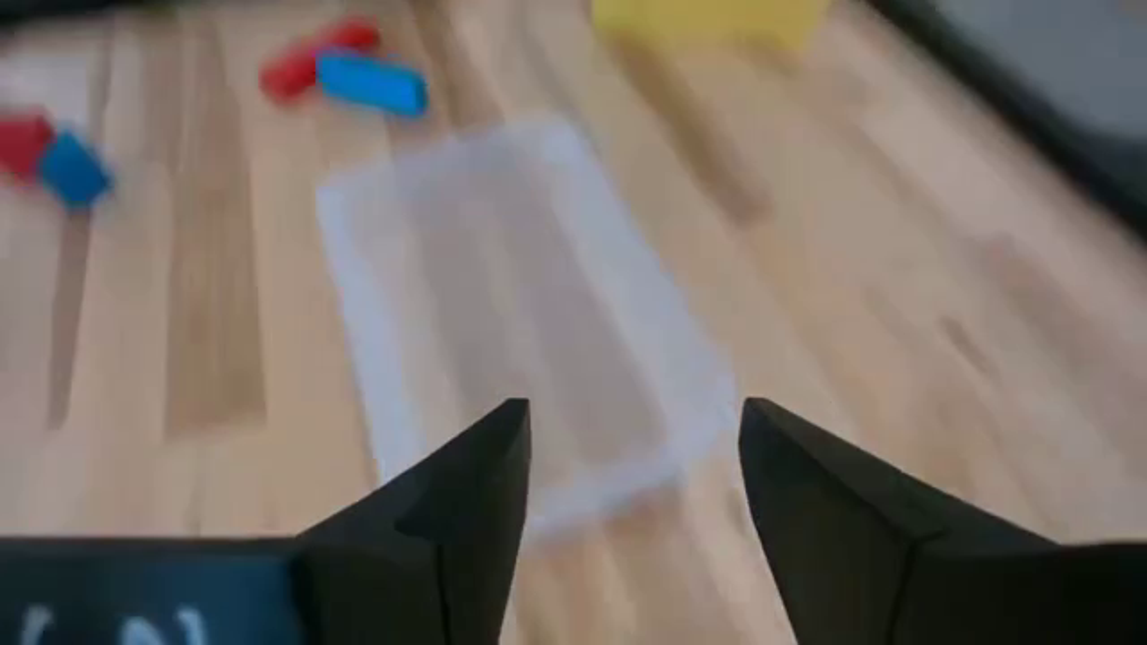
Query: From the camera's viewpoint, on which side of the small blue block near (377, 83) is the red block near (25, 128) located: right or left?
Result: left
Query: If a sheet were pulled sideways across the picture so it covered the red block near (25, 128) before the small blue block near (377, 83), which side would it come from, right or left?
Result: left
